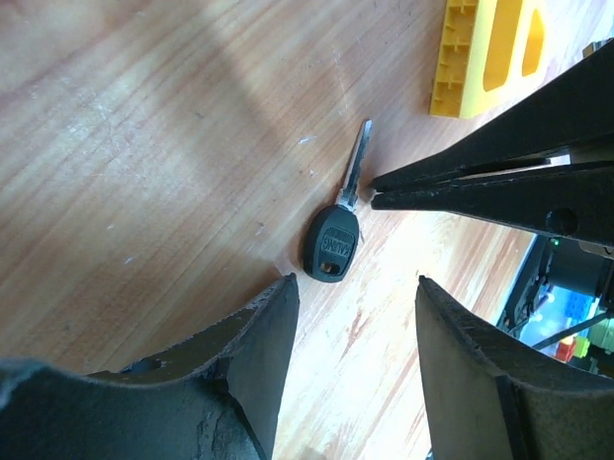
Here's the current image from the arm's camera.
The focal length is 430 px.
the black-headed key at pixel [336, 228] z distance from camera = 157 millimetres
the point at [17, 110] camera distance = 85 millimetres
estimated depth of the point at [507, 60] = 217 millimetres
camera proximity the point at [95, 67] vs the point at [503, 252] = The point at [95, 67]
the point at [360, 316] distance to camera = 197 millimetres
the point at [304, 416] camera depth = 182 millimetres
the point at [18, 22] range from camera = 82 millimetres
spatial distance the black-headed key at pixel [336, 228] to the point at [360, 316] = 59 millimetres
